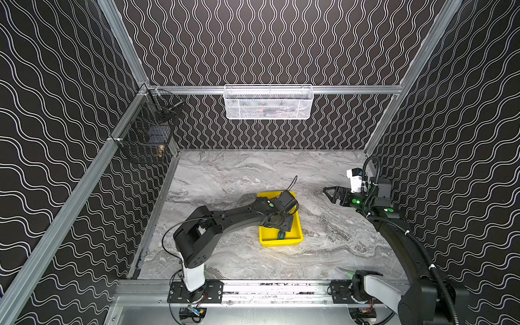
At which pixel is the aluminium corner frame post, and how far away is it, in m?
(396, 101), 0.976 m
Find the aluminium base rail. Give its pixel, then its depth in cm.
(128, 293), 77.2 cm
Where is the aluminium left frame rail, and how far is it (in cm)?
(60, 217), 53.0 cm
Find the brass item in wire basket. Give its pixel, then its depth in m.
(159, 150), 0.836 m
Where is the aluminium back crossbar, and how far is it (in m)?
(151, 89), 0.929 m
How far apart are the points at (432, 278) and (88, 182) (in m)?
0.905
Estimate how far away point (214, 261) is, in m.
0.836
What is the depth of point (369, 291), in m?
0.629
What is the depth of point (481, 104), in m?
0.607
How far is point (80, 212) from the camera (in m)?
0.566
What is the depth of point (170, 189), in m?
1.057
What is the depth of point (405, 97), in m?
0.953
